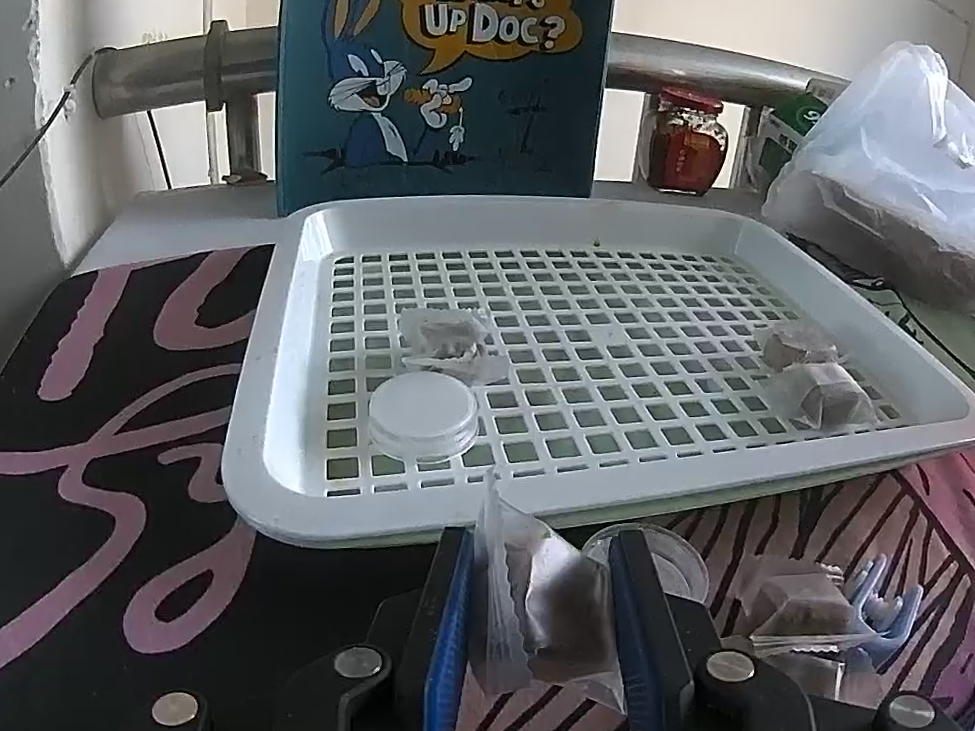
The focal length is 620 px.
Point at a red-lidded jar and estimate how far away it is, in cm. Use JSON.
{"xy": [686, 139], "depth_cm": 53.8}
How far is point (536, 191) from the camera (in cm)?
48.1
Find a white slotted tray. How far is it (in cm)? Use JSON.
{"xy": [631, 315], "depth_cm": 31.4}
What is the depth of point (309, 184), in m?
0.42
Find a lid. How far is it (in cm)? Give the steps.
Position in the image: (420, 414)
Endpoints: (367, 415), (477, 415)
Size in the image = 477 − 367 = 110 px
Actual size ≈ 3.8 cm
Depth = focal length × actual size ÷ size in the image = 620 × 3.8 ÷ 110 = 21.4 cm
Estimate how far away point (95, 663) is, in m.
0.13
